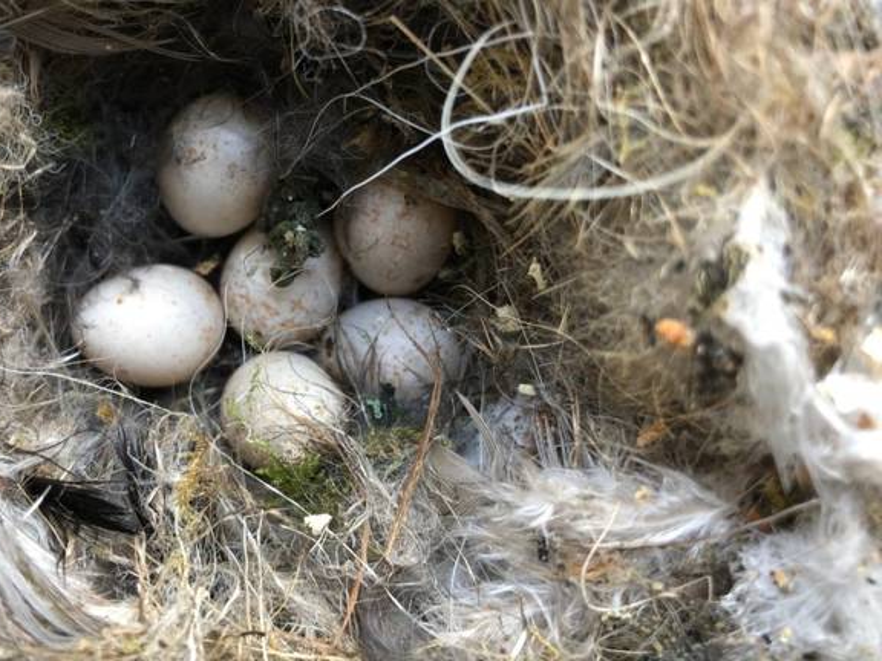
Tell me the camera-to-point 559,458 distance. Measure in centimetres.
Roughly 15.7 cm.

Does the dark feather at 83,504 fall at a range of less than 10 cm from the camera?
No.

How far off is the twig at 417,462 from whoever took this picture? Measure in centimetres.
Roughly 16.0 cm.

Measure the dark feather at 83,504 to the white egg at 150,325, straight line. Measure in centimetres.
Roughly 2.3 cm.

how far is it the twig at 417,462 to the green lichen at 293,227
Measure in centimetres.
Roughly 2.9 cm.

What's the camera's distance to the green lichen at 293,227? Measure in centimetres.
Roughly 16.9 cm.

